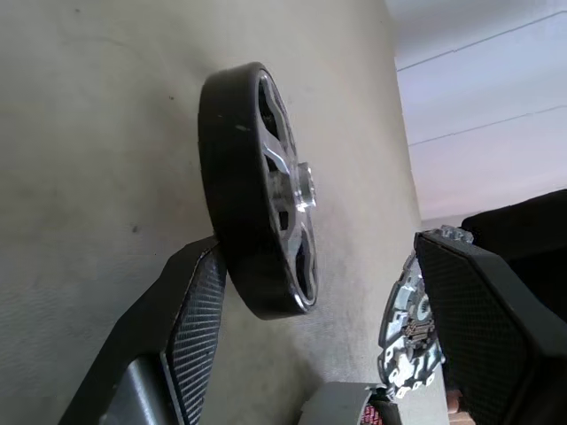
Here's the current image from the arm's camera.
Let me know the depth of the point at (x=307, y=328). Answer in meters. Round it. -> 0.17
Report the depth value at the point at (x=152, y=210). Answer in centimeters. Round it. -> 10
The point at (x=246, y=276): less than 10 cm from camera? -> Yes.
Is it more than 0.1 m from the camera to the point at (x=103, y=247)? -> No.
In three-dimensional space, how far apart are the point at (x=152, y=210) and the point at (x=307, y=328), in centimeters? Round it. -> 10
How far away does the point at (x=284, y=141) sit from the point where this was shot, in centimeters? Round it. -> 12
